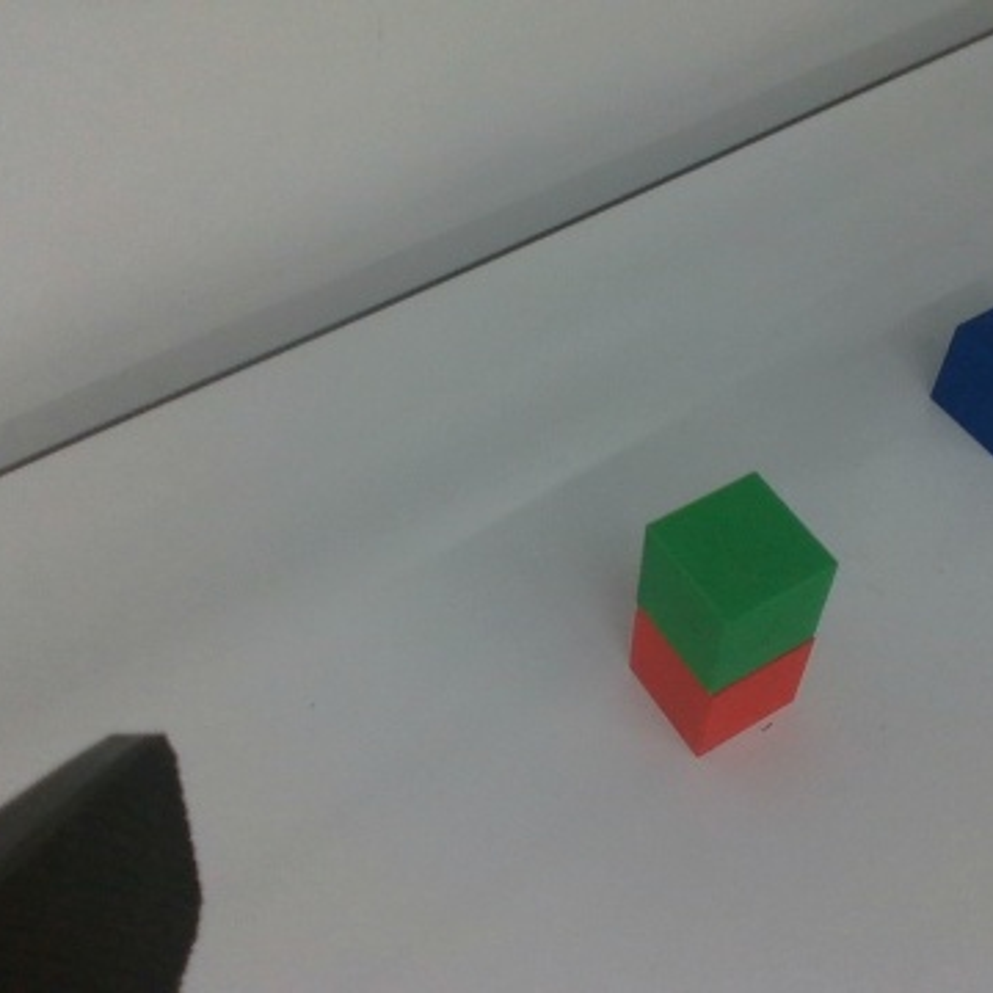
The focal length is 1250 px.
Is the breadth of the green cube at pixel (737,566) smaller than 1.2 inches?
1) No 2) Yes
1
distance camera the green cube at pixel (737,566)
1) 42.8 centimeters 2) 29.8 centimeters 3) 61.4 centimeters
1
